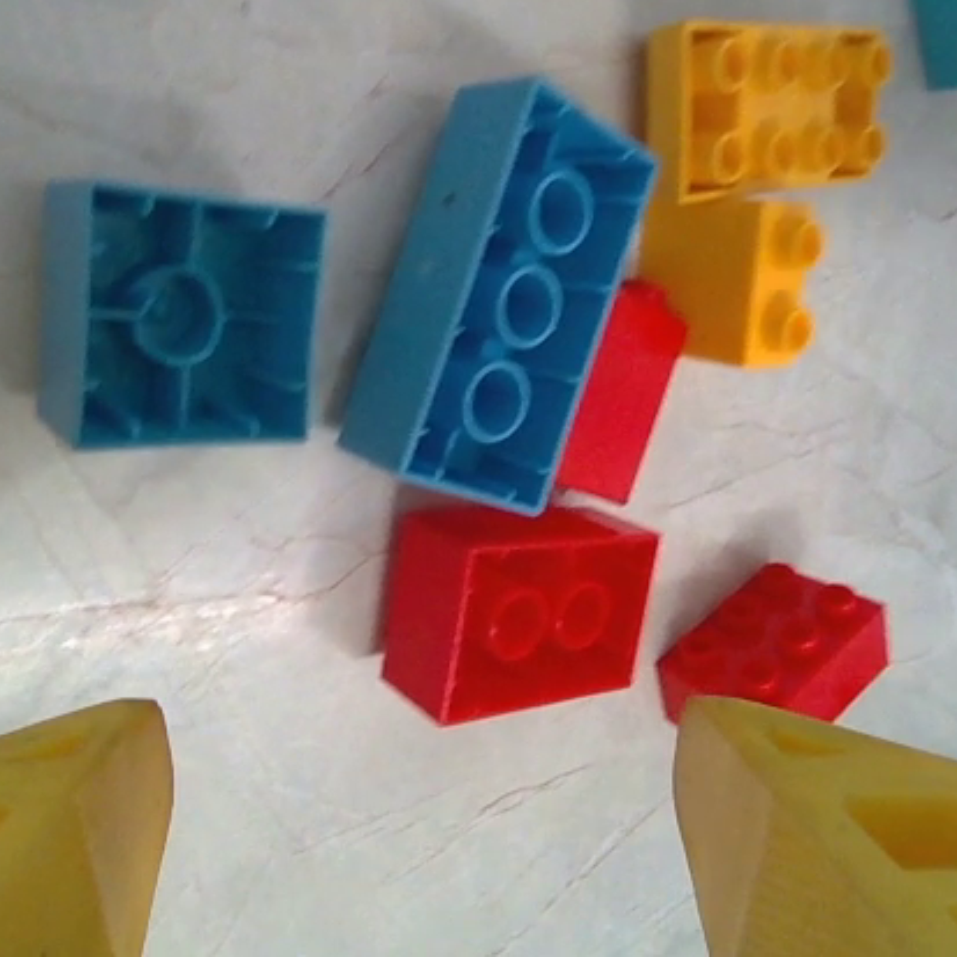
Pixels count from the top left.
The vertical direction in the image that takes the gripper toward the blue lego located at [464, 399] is up.
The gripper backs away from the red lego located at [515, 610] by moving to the left.
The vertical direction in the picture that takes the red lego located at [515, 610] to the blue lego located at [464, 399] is up.
